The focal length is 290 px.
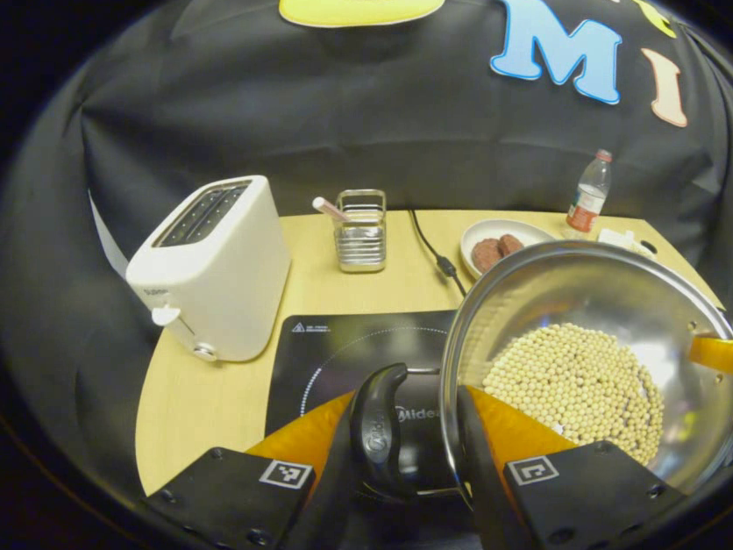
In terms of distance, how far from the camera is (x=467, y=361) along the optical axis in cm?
17.2

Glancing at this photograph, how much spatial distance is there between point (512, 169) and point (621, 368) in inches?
20.96

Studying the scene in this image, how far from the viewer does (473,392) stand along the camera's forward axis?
5.14 inches

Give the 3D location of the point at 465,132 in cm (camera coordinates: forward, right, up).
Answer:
(46.6, 18.7, 32.3)

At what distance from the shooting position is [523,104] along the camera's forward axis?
1.328 ft

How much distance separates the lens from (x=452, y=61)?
1.138 ft

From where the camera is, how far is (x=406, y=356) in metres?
0.28

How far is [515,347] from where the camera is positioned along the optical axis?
0.670 feet

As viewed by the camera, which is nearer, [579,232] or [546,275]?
[546,275]

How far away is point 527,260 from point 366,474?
0.19 metres

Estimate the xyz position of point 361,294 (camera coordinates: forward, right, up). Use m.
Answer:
(0.425, -0.008, -0.033)

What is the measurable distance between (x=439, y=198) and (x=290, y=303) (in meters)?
0.40

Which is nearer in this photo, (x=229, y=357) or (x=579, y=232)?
(x=229, y=357)

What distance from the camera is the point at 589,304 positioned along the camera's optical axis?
0.20m

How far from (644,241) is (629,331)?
0.55 metres

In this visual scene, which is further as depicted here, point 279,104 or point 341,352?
point 279,104

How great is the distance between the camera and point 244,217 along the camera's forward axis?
309 millimetres
